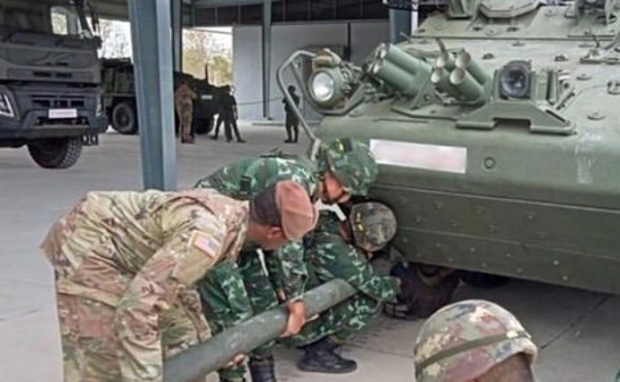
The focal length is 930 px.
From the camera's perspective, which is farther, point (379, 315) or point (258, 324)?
point (379, 315)

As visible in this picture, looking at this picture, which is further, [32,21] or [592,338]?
[32,21]

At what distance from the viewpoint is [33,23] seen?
12.7 meters

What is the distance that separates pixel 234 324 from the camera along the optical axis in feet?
12.1

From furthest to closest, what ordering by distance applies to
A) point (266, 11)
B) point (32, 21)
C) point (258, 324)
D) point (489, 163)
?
point (266, 11) → point (32, 21) → point (489, 163) → point (258, 324)

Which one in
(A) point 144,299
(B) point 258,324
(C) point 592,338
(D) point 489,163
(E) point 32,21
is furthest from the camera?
(E) point 32,21

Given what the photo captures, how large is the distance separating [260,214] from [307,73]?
2514 mm

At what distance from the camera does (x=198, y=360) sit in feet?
10.0

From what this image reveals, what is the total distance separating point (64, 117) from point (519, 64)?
9.31 m

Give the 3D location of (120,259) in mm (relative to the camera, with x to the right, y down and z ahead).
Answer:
(-598, 216, 2985)

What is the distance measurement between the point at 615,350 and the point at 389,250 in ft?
4.44

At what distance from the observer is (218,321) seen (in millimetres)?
3812

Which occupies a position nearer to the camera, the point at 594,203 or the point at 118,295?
the point at 118,295

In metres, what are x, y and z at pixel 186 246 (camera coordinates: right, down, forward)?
(-0.36, 0.16, 2.71)

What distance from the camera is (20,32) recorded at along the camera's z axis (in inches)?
487

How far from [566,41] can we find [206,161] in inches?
421

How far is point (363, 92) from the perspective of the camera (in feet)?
16.7

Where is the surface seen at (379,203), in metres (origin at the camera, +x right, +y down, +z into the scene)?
(0.35, 0.06, 4.71)

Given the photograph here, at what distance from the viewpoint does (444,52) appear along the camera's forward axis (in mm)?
4412

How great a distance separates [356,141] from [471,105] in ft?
2.01

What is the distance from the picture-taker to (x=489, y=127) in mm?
4323

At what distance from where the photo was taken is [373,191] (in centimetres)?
468

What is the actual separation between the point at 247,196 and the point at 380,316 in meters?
2.02
